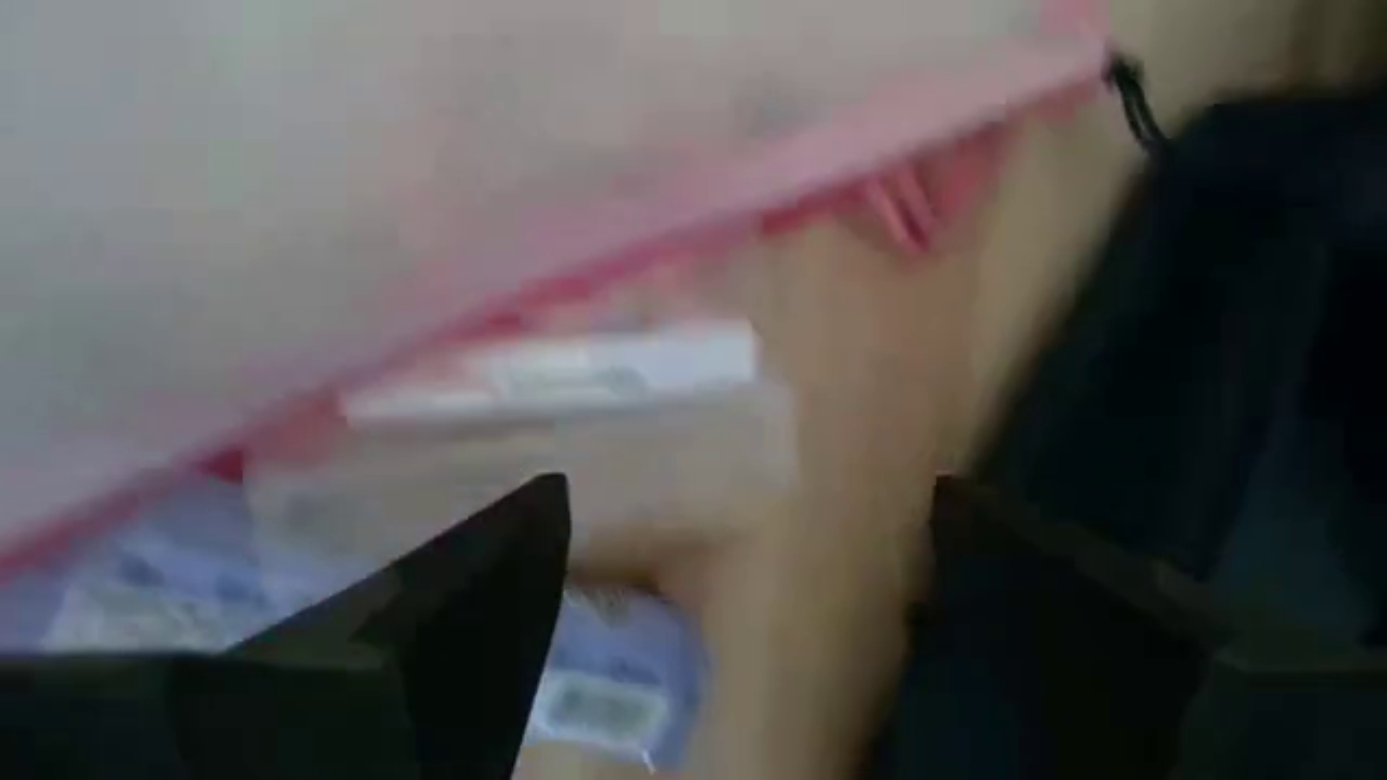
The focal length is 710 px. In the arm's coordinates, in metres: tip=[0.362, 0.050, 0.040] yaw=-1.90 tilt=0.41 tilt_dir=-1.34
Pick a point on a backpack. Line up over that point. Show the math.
Backpack: at (1214, 326)
Going straight down, the gripper lands at: (662, 447)
Offset right in the image ≈ 0.137 m
Offset up in the image ≈ 0.025 m
Image right, in the arm's axes = (cos(yaw), sin(yaw)) = (cos(-1.90), sin(-1.90)) = (-0.323, -0.946)
Image up, in the arm's axes = (-sin(yaw), cos(yaw)) = (0.946, -0.323)
Move = offset right · image right + offset up · image up = 0.137 · (-0.323, -0.946) + 0.025 · (0.946, -0.323) = (-0.021, -0.138) m
Goal = tip + move = (0.362, 0.050) + (-0.021, -0.138) = (0.341, -0.088) m
Length of the move = √((-0.021)² + (-0.138)²) = 0.140 m
Lined up before moving (within 0.02 m)? 0.140 ≥ 0.02, so no
